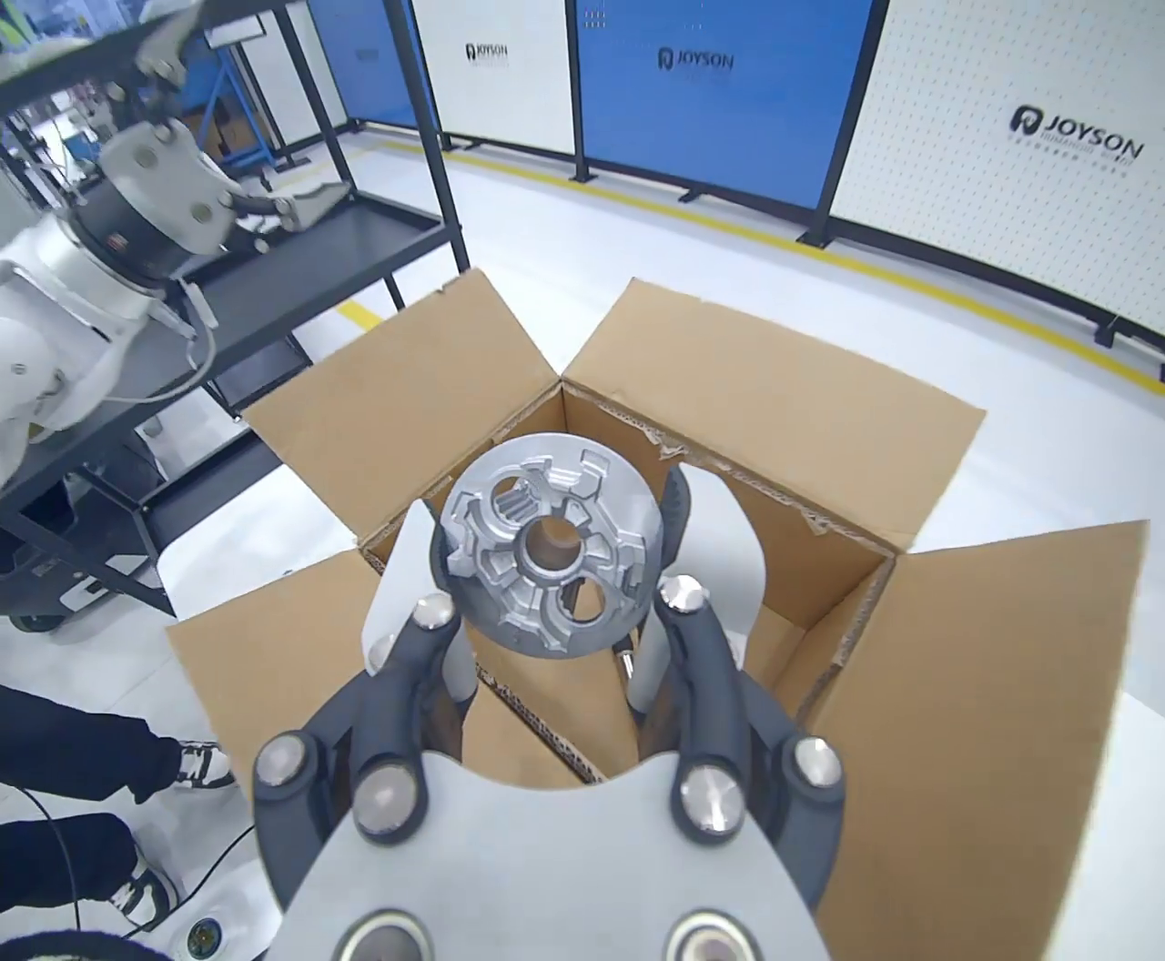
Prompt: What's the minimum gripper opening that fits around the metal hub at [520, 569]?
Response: approx. 5.2 cm

